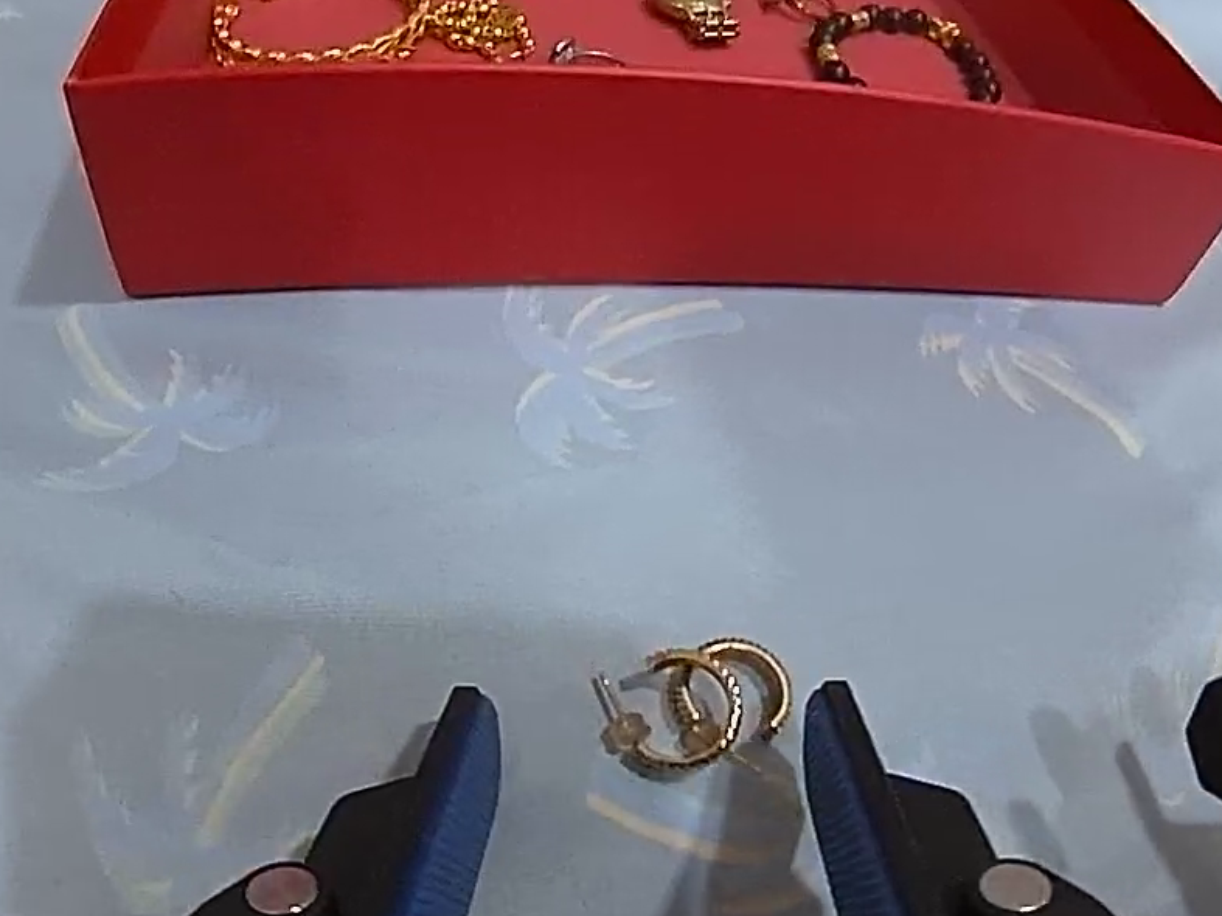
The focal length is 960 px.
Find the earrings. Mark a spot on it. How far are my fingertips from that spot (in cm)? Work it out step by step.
Where the fingertips would meet: pixel (646, 706), depth ≈ 13.1 cm
Earrings: pixel (691, 728), depth ≈ 13.3 cm
Ahead = object depth - fingertip depth = 13.3 - 13.1 = 0.2 cm
Right of the fingertips ≈ 0.6 cm
Down from the fingertips ≈ 0.4 cm
Total distance = √(ahead² + right² + down²) = √(0.2² + 0.6² + 0.4²) = 0.7 cm
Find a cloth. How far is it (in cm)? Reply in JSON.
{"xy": [28, 539], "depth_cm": 13.0}
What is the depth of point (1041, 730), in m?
0.141
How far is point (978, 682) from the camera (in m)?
0.145
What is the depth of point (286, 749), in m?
0.120
